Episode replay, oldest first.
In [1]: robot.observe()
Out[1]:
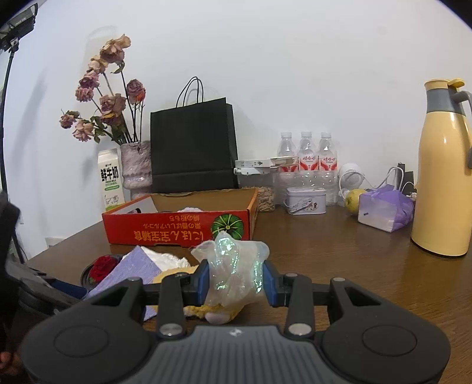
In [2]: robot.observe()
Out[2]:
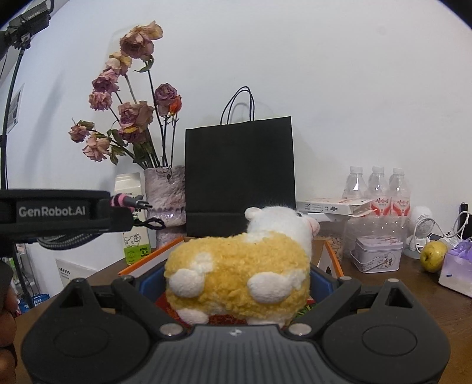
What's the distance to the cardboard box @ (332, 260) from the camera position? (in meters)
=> Approximately 0.333 metres.
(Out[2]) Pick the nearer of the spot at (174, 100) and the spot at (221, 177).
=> The spot at (174, 100).
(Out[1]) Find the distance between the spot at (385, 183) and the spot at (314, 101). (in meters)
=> Approximately 0.364 metres.
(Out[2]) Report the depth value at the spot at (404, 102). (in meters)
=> Approximately 0.411 metres.
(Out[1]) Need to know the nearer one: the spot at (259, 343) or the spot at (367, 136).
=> The spot at (259, 343).
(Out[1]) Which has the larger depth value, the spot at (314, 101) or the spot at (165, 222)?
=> The spot at (314, 101).
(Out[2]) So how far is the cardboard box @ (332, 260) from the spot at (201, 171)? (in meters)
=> Approximately 0.333 metres.
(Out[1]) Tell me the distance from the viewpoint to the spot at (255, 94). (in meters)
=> Approximately 0.622 metres.
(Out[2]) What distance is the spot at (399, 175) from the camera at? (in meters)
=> Approximately 0.435 metres.
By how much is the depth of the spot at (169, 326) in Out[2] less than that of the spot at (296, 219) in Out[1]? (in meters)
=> 0.473 metres.
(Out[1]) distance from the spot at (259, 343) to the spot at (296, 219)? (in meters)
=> Approximately 0.500 metres.
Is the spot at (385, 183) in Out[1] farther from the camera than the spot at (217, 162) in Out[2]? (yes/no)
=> Yes.
